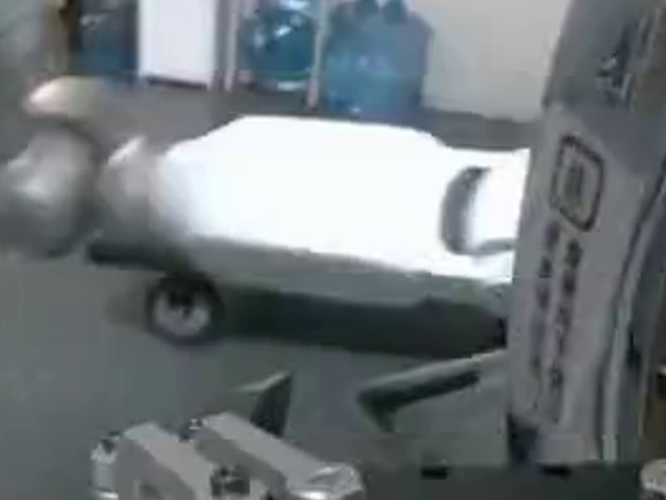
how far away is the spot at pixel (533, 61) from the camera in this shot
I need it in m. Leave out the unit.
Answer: 3.02
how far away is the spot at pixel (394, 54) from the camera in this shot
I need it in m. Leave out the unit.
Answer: 2.75
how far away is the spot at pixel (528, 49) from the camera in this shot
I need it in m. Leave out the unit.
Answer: 3.01
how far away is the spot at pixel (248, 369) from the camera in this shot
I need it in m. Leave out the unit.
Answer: 1.15
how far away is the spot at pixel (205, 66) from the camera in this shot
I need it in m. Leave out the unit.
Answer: 3.01
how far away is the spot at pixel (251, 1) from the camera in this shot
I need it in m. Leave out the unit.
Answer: 2.94
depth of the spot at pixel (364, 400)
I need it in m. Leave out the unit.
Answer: 0.80
